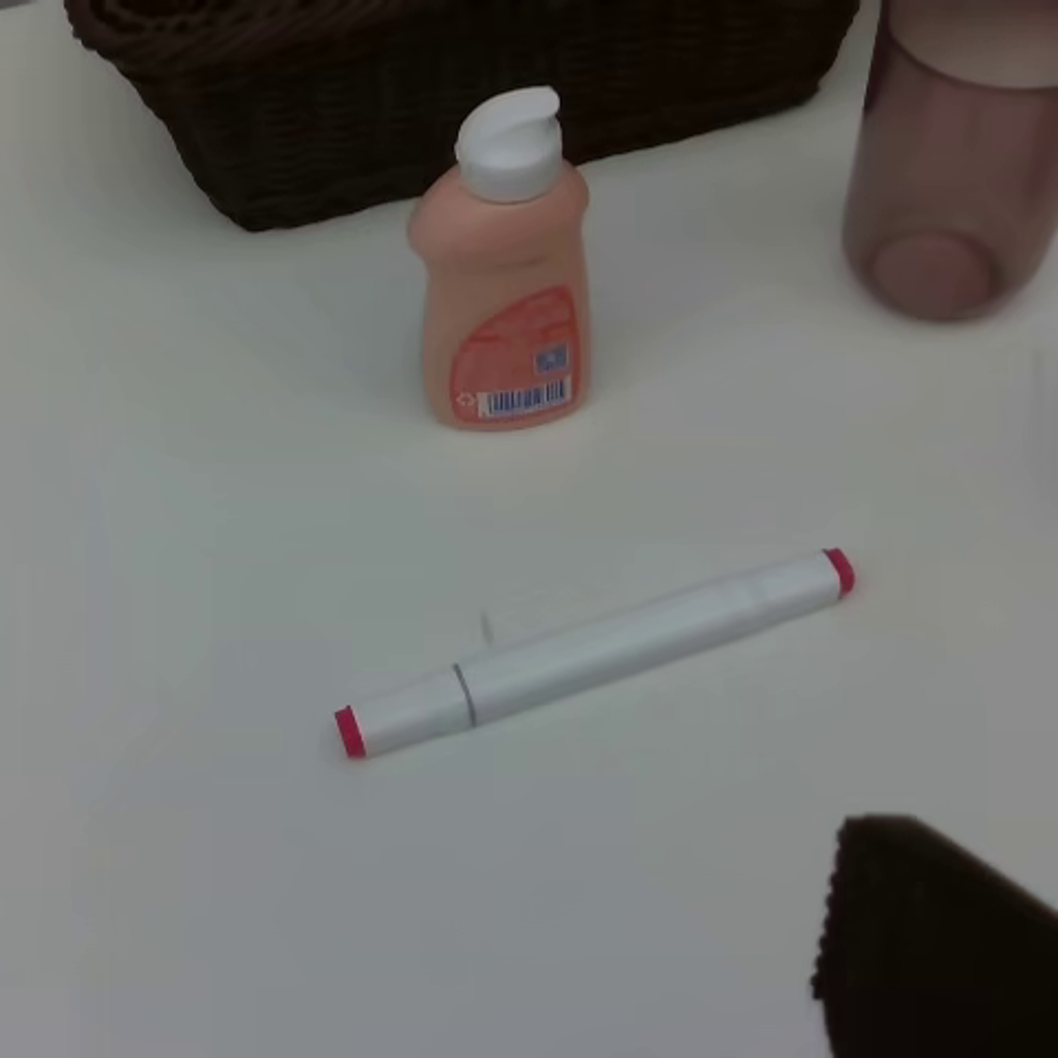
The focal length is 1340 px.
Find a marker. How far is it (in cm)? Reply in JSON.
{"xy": [594, 653], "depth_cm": 38.4}
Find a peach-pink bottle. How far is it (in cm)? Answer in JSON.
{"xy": [503, 267], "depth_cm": 38.9}
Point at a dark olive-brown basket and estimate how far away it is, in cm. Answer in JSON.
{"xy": [375, 111], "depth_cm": 46.9}
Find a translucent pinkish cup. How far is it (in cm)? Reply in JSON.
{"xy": [951, 175], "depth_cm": 40.3}
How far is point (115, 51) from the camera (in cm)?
42.5
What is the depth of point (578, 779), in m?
0.374
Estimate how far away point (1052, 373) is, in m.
0.442
